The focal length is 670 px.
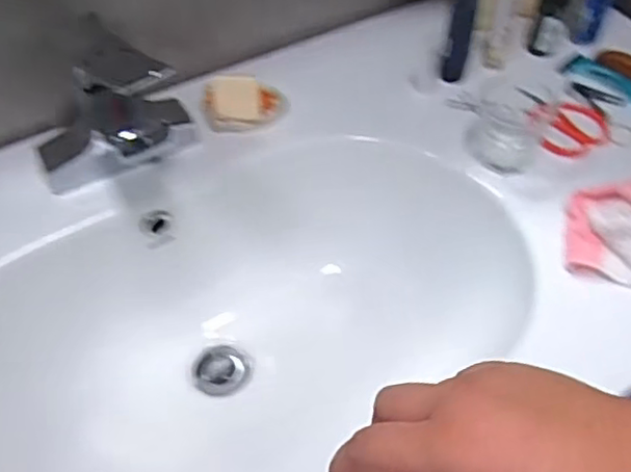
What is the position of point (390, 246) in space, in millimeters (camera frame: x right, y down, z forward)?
(80, 12, 712)

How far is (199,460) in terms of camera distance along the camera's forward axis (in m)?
0.706

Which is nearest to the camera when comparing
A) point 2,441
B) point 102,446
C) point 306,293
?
point 2,441

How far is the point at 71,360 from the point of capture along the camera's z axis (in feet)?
2.128

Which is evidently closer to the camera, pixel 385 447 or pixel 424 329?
pixel 385 447

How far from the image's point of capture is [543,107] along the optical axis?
672 mm

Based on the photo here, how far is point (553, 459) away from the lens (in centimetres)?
22.2

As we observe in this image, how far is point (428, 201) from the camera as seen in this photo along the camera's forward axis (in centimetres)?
68.5

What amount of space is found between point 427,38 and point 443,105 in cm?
10.8

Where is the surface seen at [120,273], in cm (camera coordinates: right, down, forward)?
(-18.8, 3.7, 66.6)

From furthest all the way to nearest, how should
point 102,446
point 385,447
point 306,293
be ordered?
point 306,293
point 102,446
point 385,447

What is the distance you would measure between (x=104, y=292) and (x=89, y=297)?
14mm

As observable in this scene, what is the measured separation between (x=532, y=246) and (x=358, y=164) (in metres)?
0.193

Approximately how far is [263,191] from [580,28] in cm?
40.7

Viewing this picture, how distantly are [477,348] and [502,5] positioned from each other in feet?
1.165

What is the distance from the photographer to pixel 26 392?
24.39 inches

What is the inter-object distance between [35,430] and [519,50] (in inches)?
25.21

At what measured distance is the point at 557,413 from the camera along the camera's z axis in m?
0.236

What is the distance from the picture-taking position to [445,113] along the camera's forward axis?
704 mm

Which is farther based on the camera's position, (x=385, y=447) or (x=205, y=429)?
(x=205, y=429)

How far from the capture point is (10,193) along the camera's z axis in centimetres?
63.9

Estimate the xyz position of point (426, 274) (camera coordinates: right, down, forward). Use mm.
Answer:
(118, 41, 706)

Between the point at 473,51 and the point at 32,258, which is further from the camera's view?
the point at 473,51
